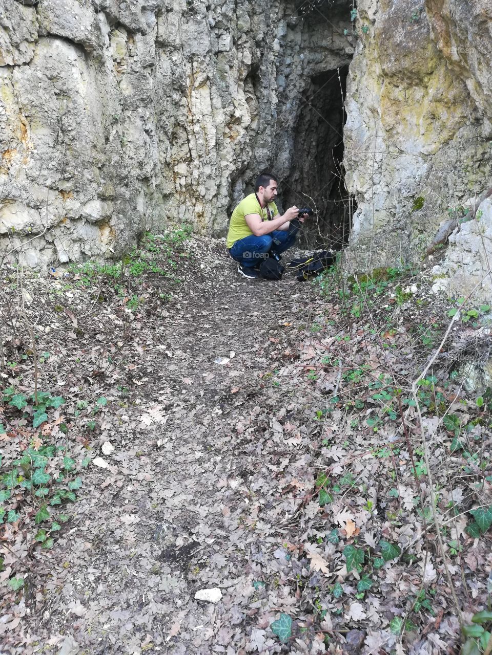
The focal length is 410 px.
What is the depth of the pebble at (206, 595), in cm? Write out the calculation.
Edges: (194, 598), (222, 594)
True size ≈ 17.4 cm
Apparent size = √((222 − 194)² + (598 − 594)²) = 28 px
Distance from the camera = focal length × true size / apparent size = 410 × 17.4 / 28 = 254.8 cm
